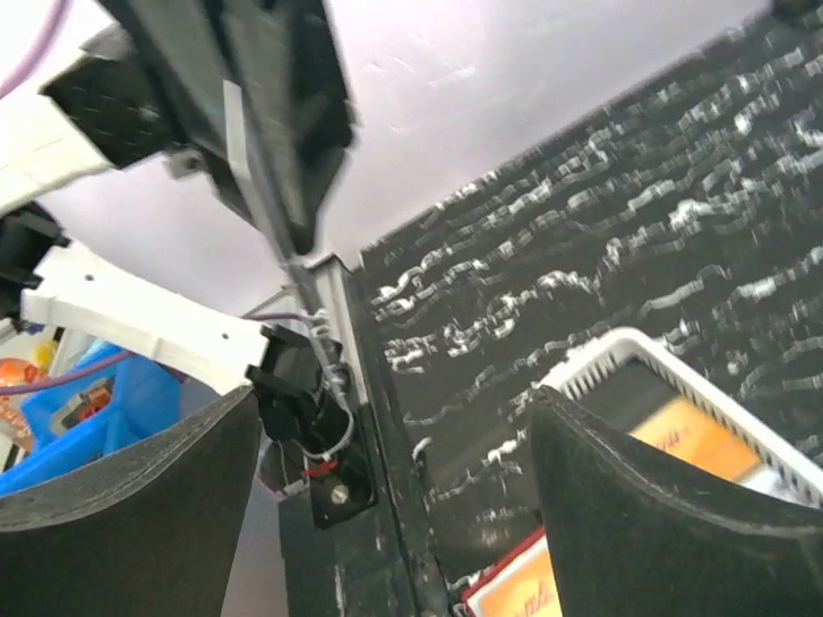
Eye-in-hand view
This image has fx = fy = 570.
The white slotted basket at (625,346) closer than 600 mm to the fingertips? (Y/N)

Y

